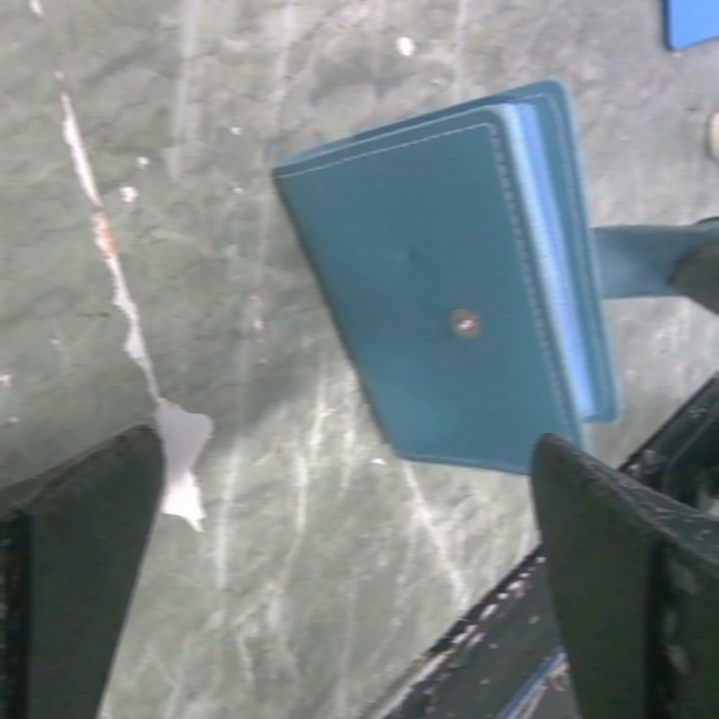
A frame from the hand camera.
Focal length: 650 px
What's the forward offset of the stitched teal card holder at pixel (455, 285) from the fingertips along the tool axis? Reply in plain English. Close to 44 millimetres.
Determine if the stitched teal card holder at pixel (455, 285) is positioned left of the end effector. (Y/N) N.
